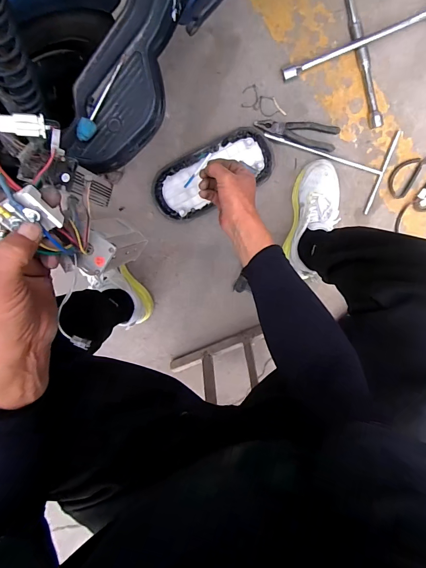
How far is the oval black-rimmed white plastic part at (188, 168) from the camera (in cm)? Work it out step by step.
Opposite edges: (156, 203), (269, 145)
Actual size parallel to the image plane ~ 29.5 cm
Size in the image = sqrt((269 - 156)**2 + (203 - 145)**2) = 127 px
Focal length ~ 320 px
Distance from the camera = focal length * actual size / size in the image = 320 * 29.5 / 127 = 74.3 cm
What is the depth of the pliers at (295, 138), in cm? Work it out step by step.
Opposite edges: (260, 120), (336, 135)
Actual size parallel to the image plane ~ 17.6 cm
Size in the image = sqrt((336 - 260)**2 + (135 - 120)**2) = 77 px
Distance from the camera = focal length * actual size / size in the image = 320 * 17.6 / 77 = 73.1 cm
